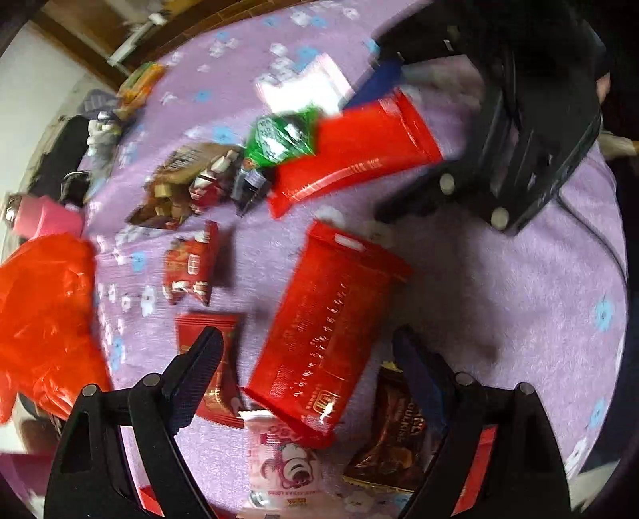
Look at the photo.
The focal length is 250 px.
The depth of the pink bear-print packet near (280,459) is 10.6 centimetres.
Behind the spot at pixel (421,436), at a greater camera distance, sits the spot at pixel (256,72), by 12.4 centimetres.
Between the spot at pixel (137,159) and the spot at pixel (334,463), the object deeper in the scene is the spot at pixel (137,159).
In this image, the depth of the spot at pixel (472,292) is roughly 11.4 centimetres.
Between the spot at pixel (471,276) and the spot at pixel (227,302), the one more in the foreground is the spot at pixel (471,276).
